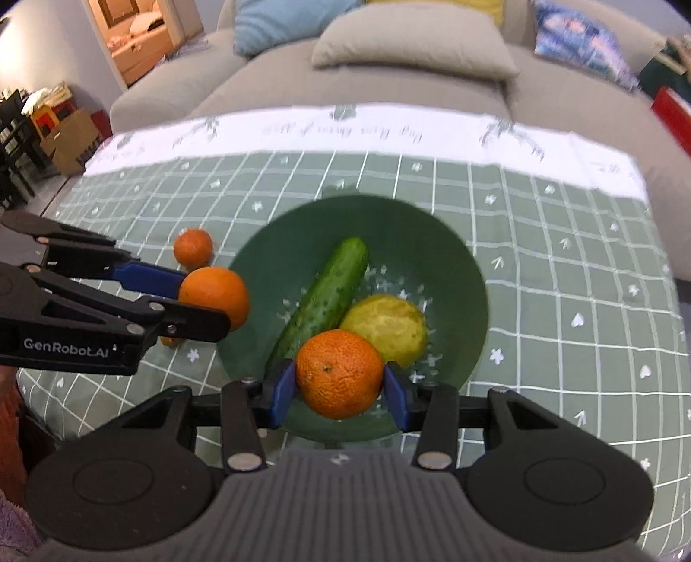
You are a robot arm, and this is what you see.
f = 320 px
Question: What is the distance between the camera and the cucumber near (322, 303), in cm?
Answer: Maybe 25.3 cm.

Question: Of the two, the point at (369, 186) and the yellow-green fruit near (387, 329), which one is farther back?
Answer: The point at (369, 186) is farther.

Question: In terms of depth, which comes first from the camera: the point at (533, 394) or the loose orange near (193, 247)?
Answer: The point at (533, 394), I think.

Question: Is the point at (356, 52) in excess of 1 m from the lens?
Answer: no

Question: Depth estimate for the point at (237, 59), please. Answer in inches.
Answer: That's 31.6 in.

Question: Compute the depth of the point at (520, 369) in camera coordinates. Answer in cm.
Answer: The camera is 25.1 cm from the point at (520, 369).

